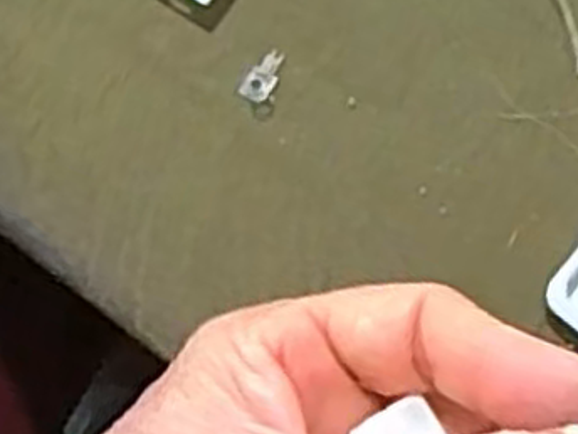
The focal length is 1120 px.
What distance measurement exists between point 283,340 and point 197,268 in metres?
0.055

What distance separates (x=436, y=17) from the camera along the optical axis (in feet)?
0.929

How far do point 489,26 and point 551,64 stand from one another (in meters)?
0.018

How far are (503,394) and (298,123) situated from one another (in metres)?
0.097

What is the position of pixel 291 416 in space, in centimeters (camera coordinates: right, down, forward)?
(0.0, 3.7, 21.5)

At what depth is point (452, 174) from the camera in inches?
10.99

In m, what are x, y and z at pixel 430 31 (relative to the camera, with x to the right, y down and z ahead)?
(0.036, -0.047, 0.283)

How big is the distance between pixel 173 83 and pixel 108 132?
0.066 feet

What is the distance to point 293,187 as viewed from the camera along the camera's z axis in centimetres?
27.7

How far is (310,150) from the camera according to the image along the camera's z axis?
0.278 meters

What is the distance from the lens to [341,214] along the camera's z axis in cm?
27.7

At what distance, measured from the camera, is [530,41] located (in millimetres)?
284

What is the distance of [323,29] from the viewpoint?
281mm

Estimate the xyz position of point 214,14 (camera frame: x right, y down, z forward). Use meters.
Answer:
(-0.019, -0.051, 0.280)

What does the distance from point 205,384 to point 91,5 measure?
110 millimetres

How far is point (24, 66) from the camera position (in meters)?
0.276

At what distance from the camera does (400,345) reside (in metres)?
0.222

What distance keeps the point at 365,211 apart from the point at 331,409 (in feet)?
0.217
